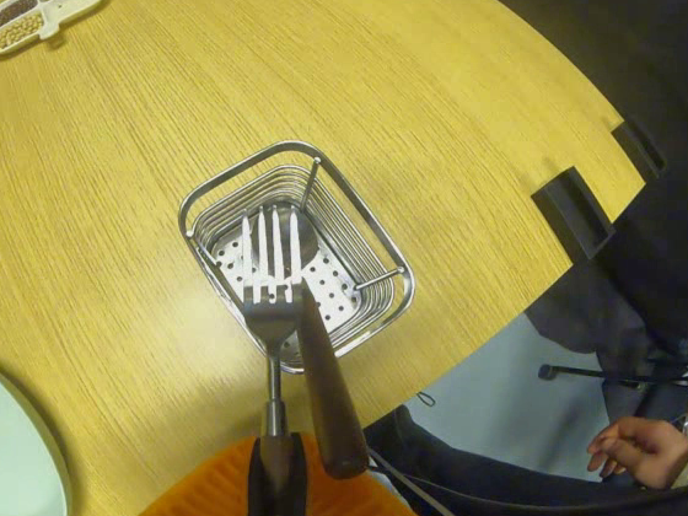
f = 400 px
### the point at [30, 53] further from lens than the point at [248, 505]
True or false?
True

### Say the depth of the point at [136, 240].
25.3 cm

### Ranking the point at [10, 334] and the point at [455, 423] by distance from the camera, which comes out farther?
The point at [455, 423]

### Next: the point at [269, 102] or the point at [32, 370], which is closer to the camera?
The point at [32, 370]

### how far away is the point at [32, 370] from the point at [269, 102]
29.8 cm

